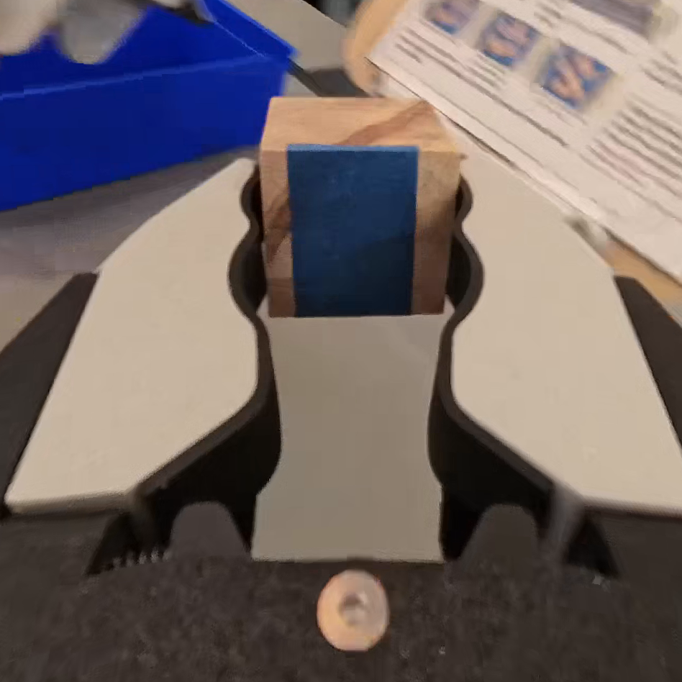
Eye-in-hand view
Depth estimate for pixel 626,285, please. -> 89mm
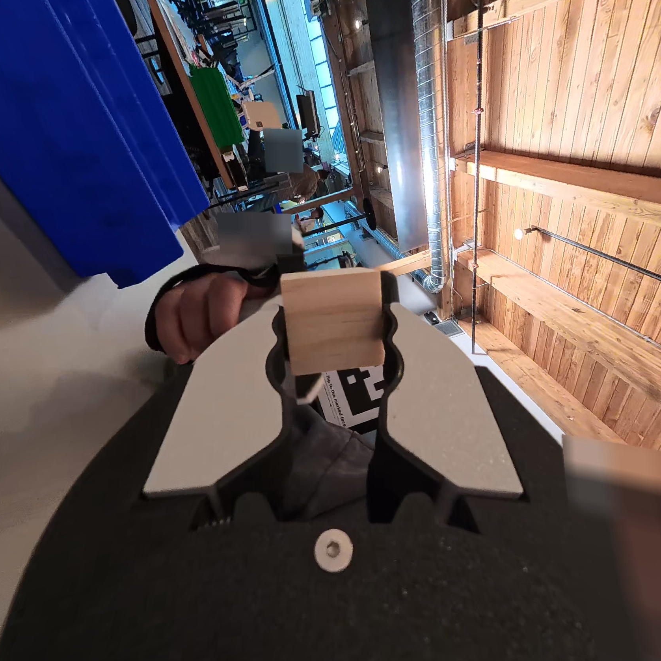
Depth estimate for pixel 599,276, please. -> 2873mm
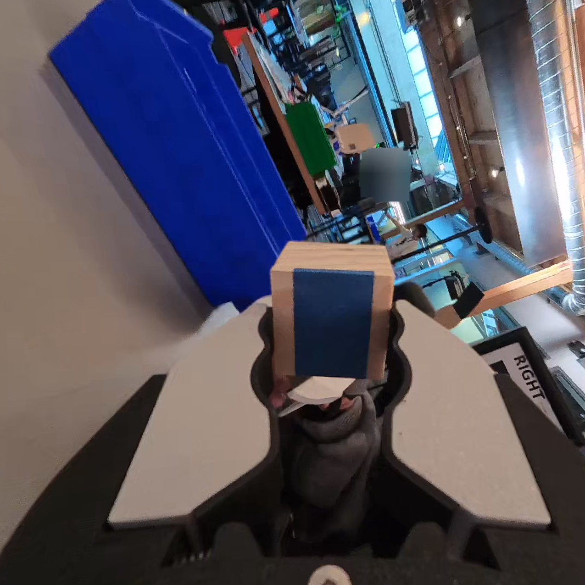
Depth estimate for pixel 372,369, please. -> 124mm
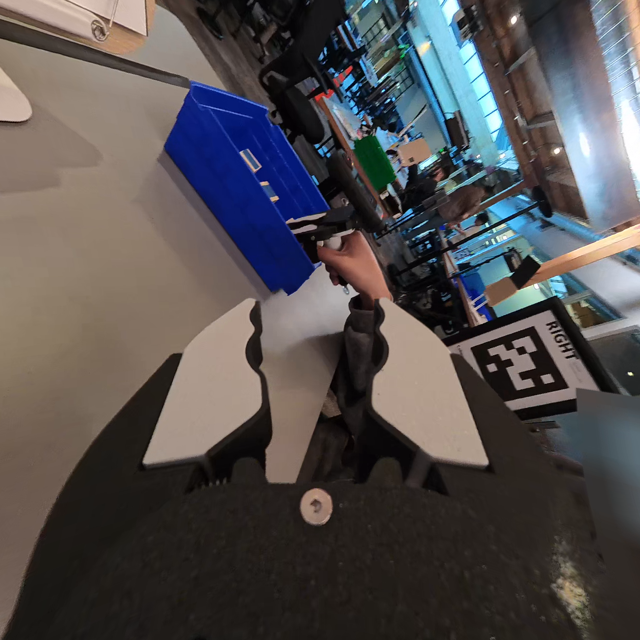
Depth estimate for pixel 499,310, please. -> 3924mm
